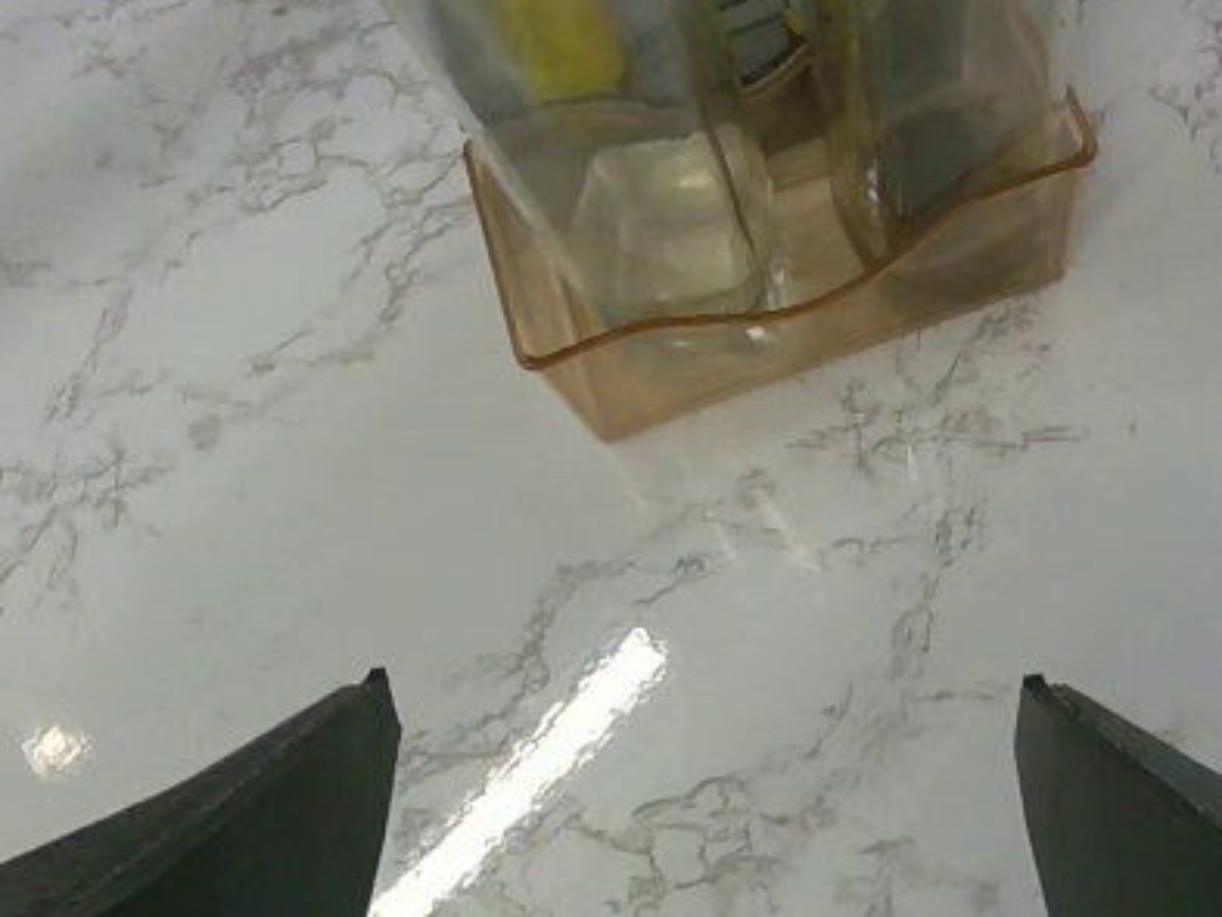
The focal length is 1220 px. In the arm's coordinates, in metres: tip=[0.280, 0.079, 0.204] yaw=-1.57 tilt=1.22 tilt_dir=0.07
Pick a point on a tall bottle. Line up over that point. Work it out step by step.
Tall bottle: at (663, 203)
Spot straight below the gripper: (841, 871)
Offset right in the image ≈ -0.030 m
Offset up in the image ≈ 0.153 m
Image right, in the arm's axes = (cos(yaw), sin(yaw)) = (cos(-1.57), sin(-1.57)) = (0.001, -1.000)
Image up, in the arm's axes = (-sin(yaw), cos(yaw)) = (1.000, 0.001)
Move = offset right × image right + offset up × image up = -0.030 × (0.001, -1.000) + 0.153 × (1.000, 0.001) = (0.153, 0.030) m
Target = tip + move = (0.280, 0.079) + (0.153, 0.030) = (0.433, 0.109) m
Length of the move = √(0.153² + 0.030²) = 0.156 m
Lined up already (within 0.02 m)? 0.156 ≥ 0.02, so no
